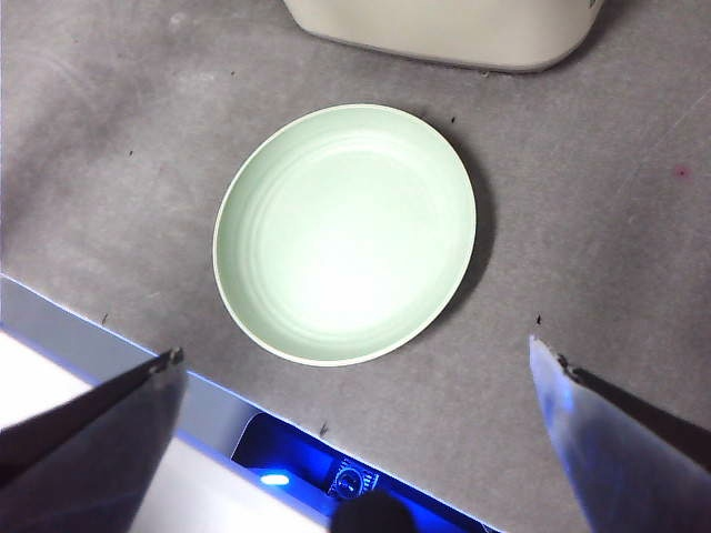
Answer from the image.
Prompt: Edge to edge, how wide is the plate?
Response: ~19.8 cm

